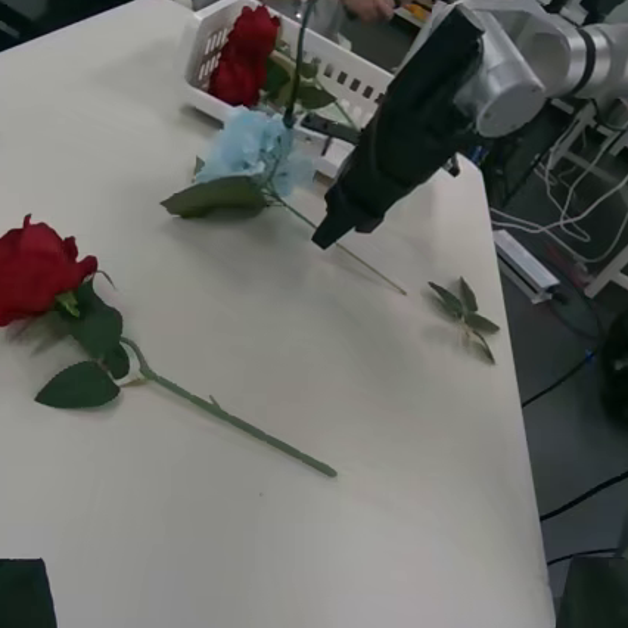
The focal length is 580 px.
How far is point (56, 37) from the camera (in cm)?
80.0
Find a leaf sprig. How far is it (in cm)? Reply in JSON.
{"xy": [465, 308], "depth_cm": 73.4}
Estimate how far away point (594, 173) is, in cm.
421.6
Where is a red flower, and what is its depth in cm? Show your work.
Location: (30, 269)
Edge pixels: (6, 235), (51, 306)
Apparent size = sqrt((51 - 6)^2 + (306 - 235)^2) = 84 px
Physical size: about 6.0 cm
Distance from the camera = focal length * physical size / apparent size = 580 * 6.0 / 84 = 41.4 cm
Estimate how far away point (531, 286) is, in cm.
263.4
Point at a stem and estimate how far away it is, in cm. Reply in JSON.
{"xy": [145, 367], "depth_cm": 45.2}
